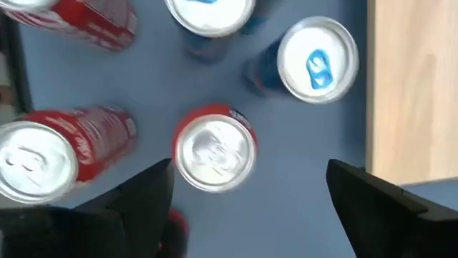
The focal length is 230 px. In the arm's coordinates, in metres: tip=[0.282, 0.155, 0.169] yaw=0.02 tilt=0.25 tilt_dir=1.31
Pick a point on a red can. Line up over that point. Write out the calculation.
Red can: at (215, 151)
Spot straight below the gripper: (242, 148)
Error right in the image ≈ -0.019 m
Error up in the image ≈ -0.001 m
Image right, in the arm's axes = (cos(yaw), sin(yaw)) = (cos(0.02), sin(0.02)) = (1.000, 0.020)
Image up, in the arm's axes = (-sin(yaw), cos(yaw)) = (-0.020, 1.000)
Move = error right × image right + error up × image up = -0.019 × (1.000, 0.020) + (-0.001) × (-0.020, 1.000) = (-0.019, -0.001) m
New position = tip + move = (0.282, 0.155) + (-0.019, -0.001) = (0.263, 0.154) m
Distance to move = √((-0.019)² + (-0.001)²) = 0.019 m
Already lined up (within 0.02 m)? 0.019 < 0.02, so yes
